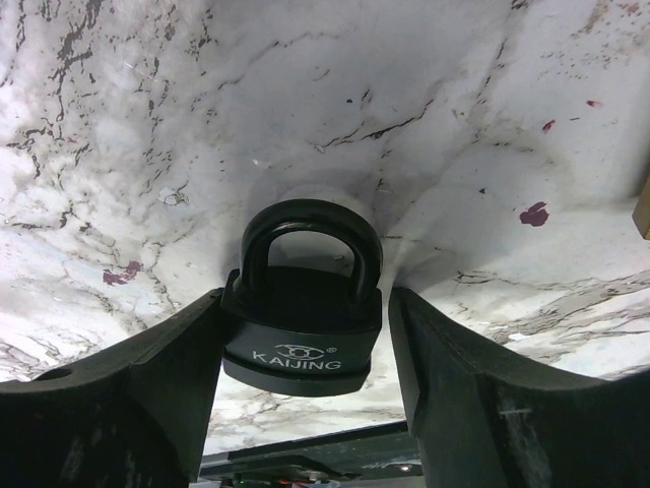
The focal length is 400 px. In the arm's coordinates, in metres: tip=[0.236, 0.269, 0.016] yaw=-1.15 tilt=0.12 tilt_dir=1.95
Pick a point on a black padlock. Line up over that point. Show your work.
Black padlock: at (308, 324)
Spot straight below the gripper: (312, 299)
Gap right in the picture: about 0.003 m
Gap up in the picture: about 0.016 m (measured in the arm's xy plane; from this camera angle, the point appears below the landing spot)
Picture right, in the arm's axes = (cos(yaw), sin(yaw)) = (cos(-1.15), sin(-1.15)) = (0.408, -0.913)
Picture up, in the arm's axes = (-sin(yaw), cos(yaw)) = (0.913, 0.408)
Move = gap right * picture right + gap up * picture up = 0.003 * (0.408, -0.913) + 0.016 * (0.913, 0.408) = (0.016, 0.004) m
Goal = tip + move = (0.236, 0.269) + (0.016, 0.004) = (0.252, 0.273) m
Length of the move = sqrt(0.016^2 + 0.004^2) = 0.016 m
Lined up to begin with (within 0.02 m)? 0.016 < 0.02, so yes
